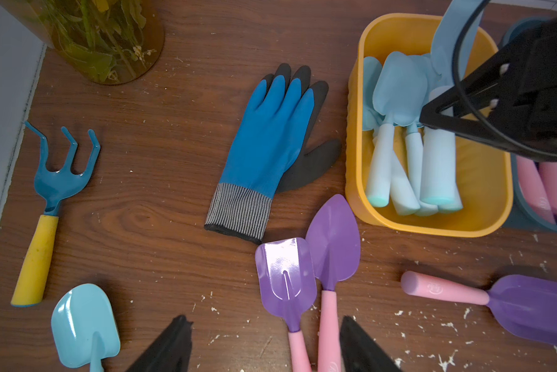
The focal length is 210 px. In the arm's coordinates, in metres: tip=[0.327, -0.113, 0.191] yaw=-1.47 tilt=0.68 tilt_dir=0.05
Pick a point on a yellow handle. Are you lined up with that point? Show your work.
Yellow handle: pixel (36, 263)
Going straight down, the gripper lands at: (256, 274)
Error right in the picture ~ -0.271 m
Error up in the picture ~ 0.013 m
Picture right, in the arm's axes = (cos(yaw), sin(yaw)) = (cos(-1.47), sin(-1.47)) = (0.101, -0.995)
Picture up, in the arm's axes = (-sin(yaw), cos(yaw)) = (0.995, 0.101)
Move = error right * picture right + error up * picture up = -0.271 * (0.101, -0.995) + 0.013 * (0.995, 0.101) = (-0.014, 0.271) m
Target = tip + move = (0.327, -0.113) + (-0.014, 0.271) = (0.313, 0.158) m
Length of the move = sqrt((-0.014)**2 + 0.271**2) = 0.271 m
Lined up (within 0.02 m)? 0.271 >= 0.02, so no
